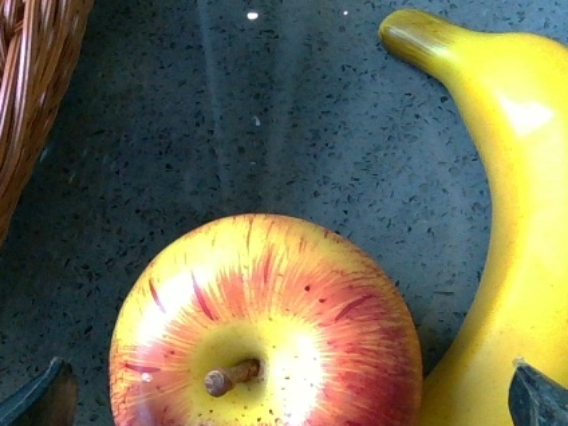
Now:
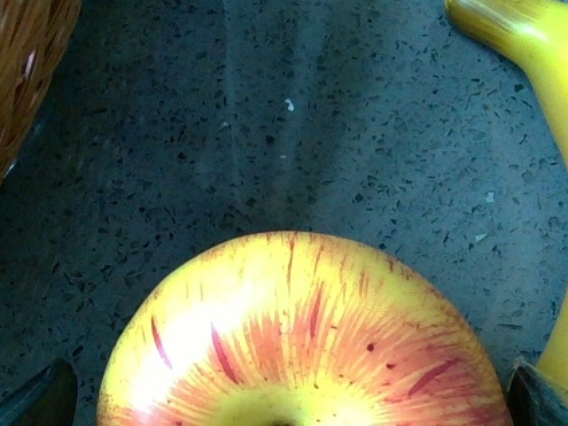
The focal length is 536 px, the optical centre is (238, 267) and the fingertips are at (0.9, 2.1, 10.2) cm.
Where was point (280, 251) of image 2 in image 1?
[242, 225]
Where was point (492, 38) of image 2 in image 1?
[417, 60]
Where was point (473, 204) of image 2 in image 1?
[410, 195]
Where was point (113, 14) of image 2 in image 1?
[107, 51]
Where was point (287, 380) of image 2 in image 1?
[249, 315]
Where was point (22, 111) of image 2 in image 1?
[37, 134]
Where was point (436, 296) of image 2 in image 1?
[359, 254]
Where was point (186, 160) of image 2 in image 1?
[173, 169]
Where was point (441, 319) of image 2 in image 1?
[361, 269]
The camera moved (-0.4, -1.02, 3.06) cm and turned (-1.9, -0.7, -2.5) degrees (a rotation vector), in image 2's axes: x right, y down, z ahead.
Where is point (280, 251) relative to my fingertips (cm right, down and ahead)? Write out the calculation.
Same point in image 1: (242, 225)
Lens distortion: small
Corrected for the turn = (242, 225) rotated by (1.9, 0.7, 2.5) degrees = (251, 207)
Shift in y = 207 - 251 = -44 px
Pixels from centre = 207 - 267 = -60 px
Depth = (focal length × move down - pixels from centre × move ahead) / shift = (536 × (-1.02) - (-60) × 3.06) / (-44) = (-546.72 - (-183.6)) / (-44) = -363.12 / (-44) = 8.3 cm
Right of the camera = (x - centre x) × depth / focal length = (280 - 238) × 8.3 / 536 = 0.7 cm
Down from the camera = (y - centre y) × depth / focal length = (251 - 267) × 8.3 / 536 = -0.2 cm
Offset = (right, down, depth) - fingertips = (0.7, -0.2, 8.3) - (0.9, 2.1, 10.2) = (-0.2, -2.3, -1.9) cm
Between the fingers? no
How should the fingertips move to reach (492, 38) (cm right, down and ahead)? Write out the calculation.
Same point in image 1: (417, 60)
Lens distortion: small
Corrected for the turn = (417, 60) rotated by (1.9, 0.7, 2.5) degrees = (436, 47)
Shift in x = 436 - 492 = -56 px
Pixels from centre = 436 - 238 = 198 px
Depth = (focal length × move right - pixels from centre × move ahead) / shift = (536 × (-0.4) - 198 × 3.06) / (-56) = (-214.4 - 605.88) / (-56) = -820.28 / (-56) = 14.6 cm
Right of the camera = (x - centre x) × depth / focal length = (492 - 238) × 14.6 / 536 = 6.9 cm
Down from the camera = (y - centre y) × depth / focal length = (38 - 267) × 14.6 / 536 = -6.2 cm
Offset = (right, down, depth) - fingertips = (6.9, -6.2, 14.6) - (0.9, 2.1, 10.2) = (6.0, -8.3, 4.4) cm
Between the fingers? no
